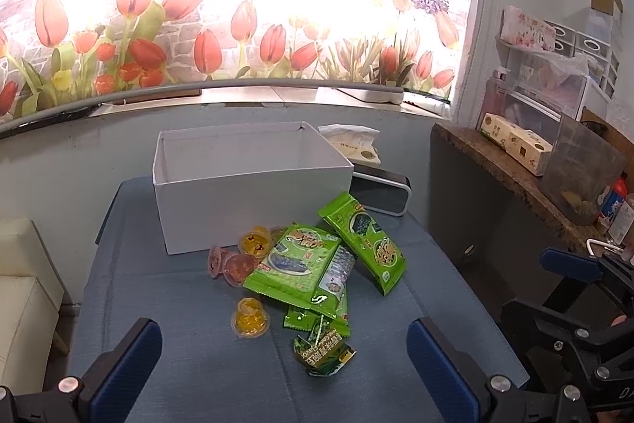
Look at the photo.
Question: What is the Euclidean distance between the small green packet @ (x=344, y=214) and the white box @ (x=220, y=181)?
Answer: It's about 6.9 inches.

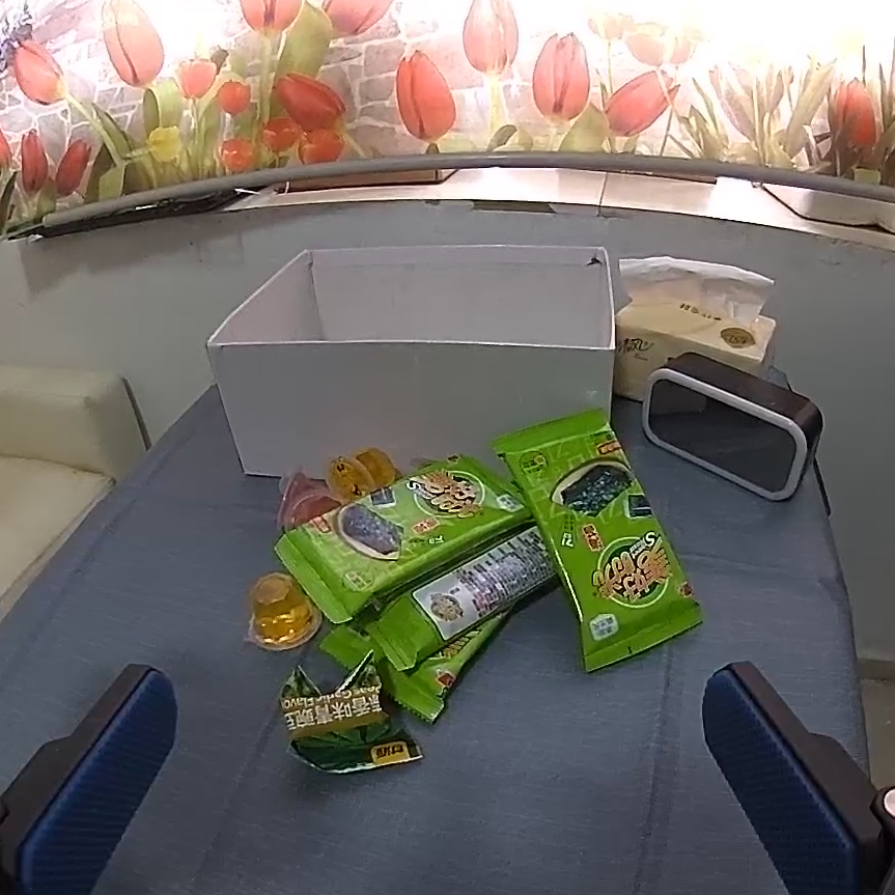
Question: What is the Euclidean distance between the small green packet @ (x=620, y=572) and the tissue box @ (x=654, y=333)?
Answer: It's about 9.4 inches.

